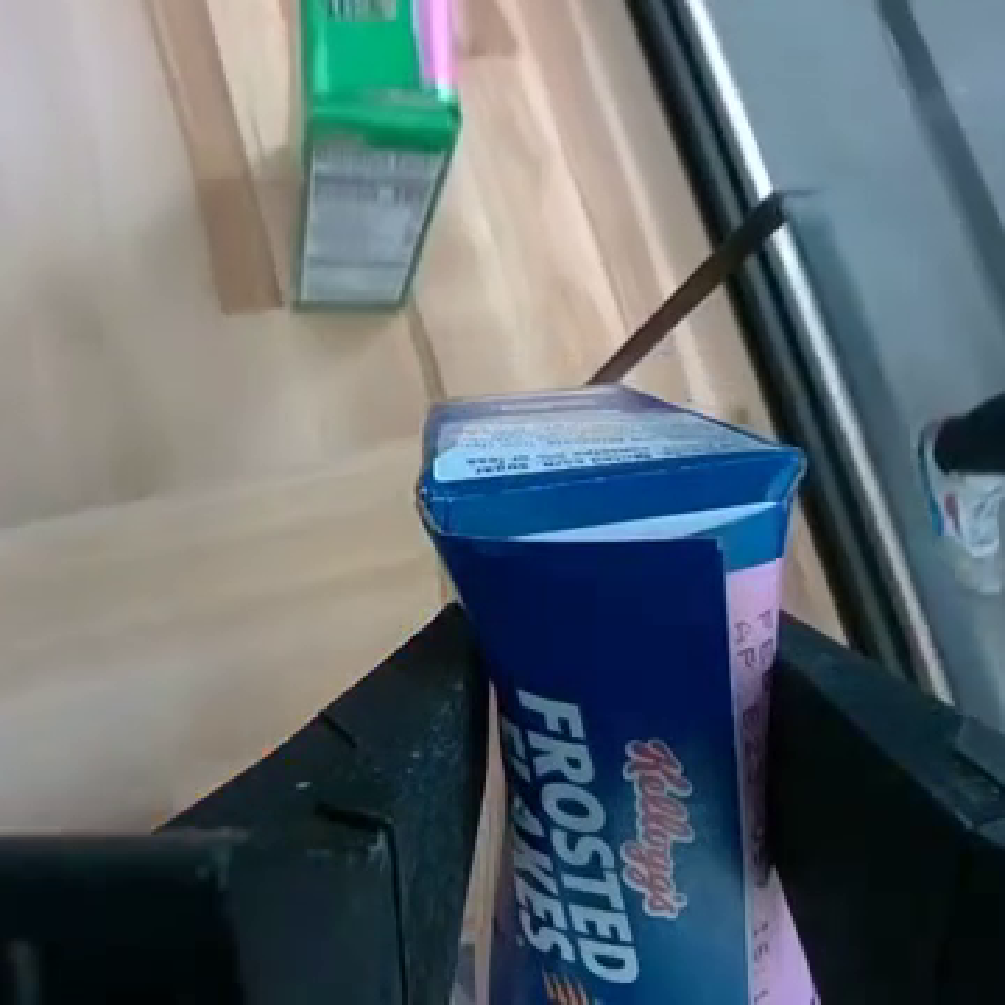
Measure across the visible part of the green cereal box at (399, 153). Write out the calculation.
Physical size ≈ 4.0 cm
Endpoints: (304, 152), (452, 154)
Size in the image = √((452 − 304)² + (154 − 152)²) = 148 px
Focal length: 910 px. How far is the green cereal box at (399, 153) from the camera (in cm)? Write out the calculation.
Depth = focal length × physical size ÷ size in the image = 910 × 4.0 ÷ 148 = 24.6 cm
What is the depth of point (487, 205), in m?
0.375
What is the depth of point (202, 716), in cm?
25.8
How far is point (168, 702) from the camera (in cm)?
25.6
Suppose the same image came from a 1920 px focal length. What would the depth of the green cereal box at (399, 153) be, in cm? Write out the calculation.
Depth = focal length × physical size ÷ size in the image = 1920 × 4.0 ÷ 148 = 51.9 cm
